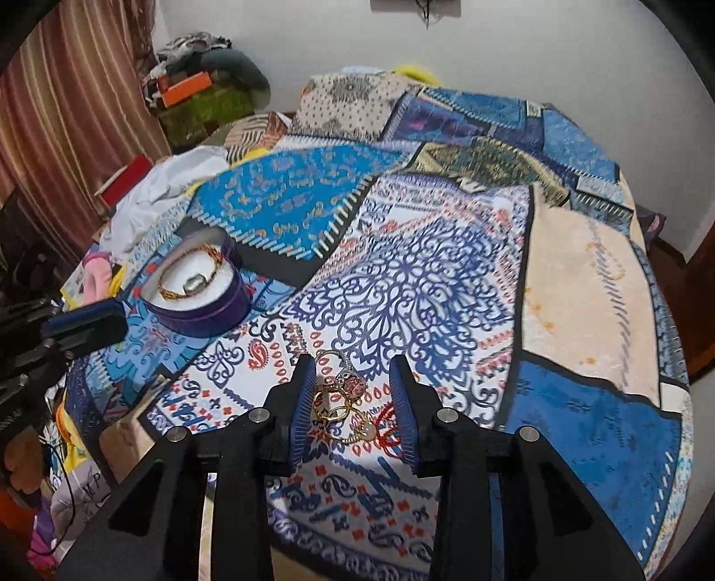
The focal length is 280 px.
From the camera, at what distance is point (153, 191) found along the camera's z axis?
61.6cm

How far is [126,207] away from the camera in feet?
2.034

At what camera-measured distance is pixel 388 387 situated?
5.06 inches

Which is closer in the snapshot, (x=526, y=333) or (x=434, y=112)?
(x=526, y=333)

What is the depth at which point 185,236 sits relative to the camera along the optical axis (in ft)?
0.875

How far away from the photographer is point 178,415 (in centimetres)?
11.9

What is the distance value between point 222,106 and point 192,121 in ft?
0.628

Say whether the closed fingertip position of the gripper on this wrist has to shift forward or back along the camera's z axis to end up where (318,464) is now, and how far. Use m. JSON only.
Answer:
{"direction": "back", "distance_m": 0.023}

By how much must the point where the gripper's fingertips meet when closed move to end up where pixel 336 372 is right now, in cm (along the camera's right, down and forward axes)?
(-0.7, 0.2, 0.8)

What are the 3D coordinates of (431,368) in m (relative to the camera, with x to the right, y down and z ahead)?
(0.042, 0.037, 0.130)

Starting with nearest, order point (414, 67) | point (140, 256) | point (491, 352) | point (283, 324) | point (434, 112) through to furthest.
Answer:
point (491, 352)
point (283, 324)
point (140, 256)
point (434, 112)
point (414, 67)

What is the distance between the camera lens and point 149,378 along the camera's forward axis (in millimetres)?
172

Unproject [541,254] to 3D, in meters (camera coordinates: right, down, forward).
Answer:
(0.152, -0.032, 0.177)

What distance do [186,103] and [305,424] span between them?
1.667 m

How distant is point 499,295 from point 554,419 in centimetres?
8.4

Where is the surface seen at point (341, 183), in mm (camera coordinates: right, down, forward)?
(-8, -123, 287)

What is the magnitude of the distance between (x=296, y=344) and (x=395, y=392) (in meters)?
0.064

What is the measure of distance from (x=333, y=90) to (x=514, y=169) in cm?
41.9

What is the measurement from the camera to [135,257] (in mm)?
327

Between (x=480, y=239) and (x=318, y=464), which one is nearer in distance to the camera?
(x=318, y=464)

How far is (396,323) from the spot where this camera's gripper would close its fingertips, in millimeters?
36

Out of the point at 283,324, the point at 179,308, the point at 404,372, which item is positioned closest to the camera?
the point at 404,372

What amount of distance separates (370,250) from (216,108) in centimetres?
158.0

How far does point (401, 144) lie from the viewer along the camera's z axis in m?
0.385

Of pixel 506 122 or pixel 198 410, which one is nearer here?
pixel 198 410

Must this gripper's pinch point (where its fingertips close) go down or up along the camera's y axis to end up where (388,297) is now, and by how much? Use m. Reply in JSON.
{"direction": "up", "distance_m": 0.035}

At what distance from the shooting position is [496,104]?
0.511 metres
